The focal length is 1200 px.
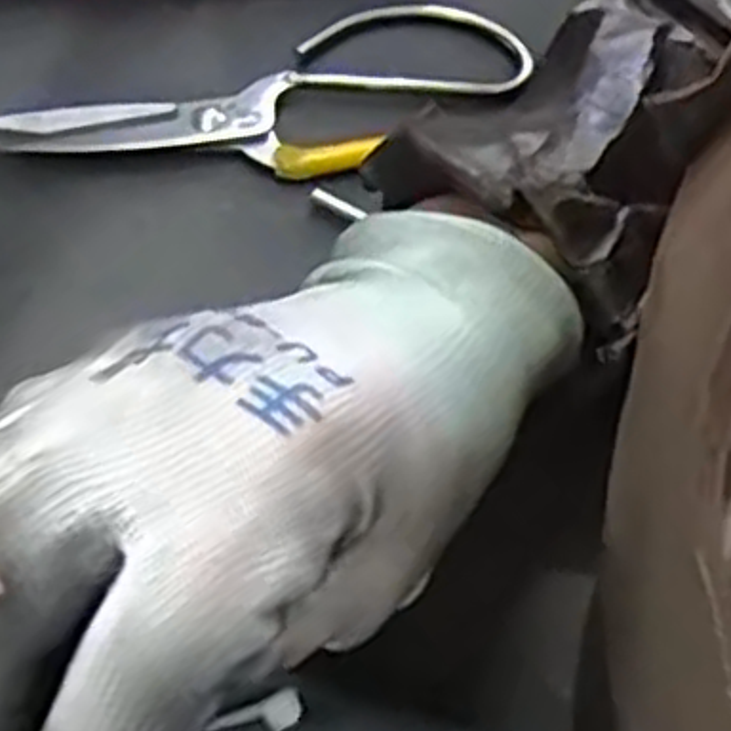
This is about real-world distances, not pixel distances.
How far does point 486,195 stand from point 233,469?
0.108m

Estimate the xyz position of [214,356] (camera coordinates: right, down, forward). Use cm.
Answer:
(-2.7, -0.2, 21.5)

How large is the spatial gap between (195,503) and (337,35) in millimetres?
293

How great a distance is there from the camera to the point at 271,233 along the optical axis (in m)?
0.411

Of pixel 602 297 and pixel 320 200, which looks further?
pixel 320 200

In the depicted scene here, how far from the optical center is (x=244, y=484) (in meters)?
0.204

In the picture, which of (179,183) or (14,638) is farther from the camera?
(179,183)

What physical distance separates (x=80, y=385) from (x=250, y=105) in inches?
8.98

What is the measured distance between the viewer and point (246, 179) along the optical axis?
16.41 inches

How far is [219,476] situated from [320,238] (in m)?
0.216

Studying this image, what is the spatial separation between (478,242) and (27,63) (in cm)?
24.8

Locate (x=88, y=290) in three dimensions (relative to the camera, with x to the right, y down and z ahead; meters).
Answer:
(-0.093, -0.025, 0.399)

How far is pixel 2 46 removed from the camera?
45.1cm

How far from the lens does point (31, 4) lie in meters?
0.458

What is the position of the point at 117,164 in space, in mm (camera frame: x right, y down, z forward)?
(-88, -71, 414)

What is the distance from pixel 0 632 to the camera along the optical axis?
0.197 m

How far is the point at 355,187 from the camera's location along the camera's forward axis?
1.358 ft

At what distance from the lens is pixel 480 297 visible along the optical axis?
0.878ft

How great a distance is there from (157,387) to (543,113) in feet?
0.474

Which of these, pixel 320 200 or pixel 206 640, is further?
pixel 320 200

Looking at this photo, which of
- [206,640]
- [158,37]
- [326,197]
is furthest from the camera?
[158,37]

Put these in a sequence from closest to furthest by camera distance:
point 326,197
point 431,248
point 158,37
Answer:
point 431,248 < point 326,197 < point 158,37

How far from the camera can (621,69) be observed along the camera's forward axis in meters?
0.308
